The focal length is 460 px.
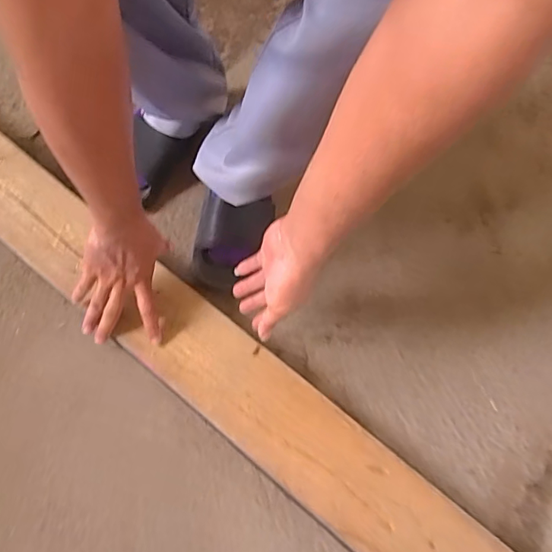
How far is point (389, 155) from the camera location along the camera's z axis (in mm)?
356

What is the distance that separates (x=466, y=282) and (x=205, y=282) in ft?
1.343

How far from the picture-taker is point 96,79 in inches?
13.66

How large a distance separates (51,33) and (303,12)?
0.978 ft

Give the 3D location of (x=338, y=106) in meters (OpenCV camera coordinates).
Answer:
(0.041, -0.129, 0.393)

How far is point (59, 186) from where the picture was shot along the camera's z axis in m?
0.661

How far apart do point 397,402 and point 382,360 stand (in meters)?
0.061

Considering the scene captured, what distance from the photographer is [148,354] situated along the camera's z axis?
59.1 cm

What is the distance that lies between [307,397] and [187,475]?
0.619ft

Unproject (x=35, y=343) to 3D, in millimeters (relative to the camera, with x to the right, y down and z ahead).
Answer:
(-335, 95, 582)

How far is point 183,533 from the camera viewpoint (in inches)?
21.33

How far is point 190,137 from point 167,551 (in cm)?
59.4

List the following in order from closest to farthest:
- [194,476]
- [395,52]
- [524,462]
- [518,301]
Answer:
[395,52] → [194,476] → [524,462] → [518,301]

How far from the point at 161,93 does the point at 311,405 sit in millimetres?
474

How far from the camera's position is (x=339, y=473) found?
23.38 inches

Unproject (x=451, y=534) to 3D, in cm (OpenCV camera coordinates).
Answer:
(20.5, 32.1, 60.6)

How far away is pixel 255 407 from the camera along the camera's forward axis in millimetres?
600

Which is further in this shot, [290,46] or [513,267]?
[513,267]

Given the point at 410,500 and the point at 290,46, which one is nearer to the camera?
the point at 290,46

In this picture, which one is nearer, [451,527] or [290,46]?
[290,46]

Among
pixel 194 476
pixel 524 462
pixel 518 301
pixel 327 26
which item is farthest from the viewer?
pixel 518 301

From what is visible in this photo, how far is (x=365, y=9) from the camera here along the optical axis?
47.4 centimetres

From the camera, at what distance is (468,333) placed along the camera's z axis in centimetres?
77.5
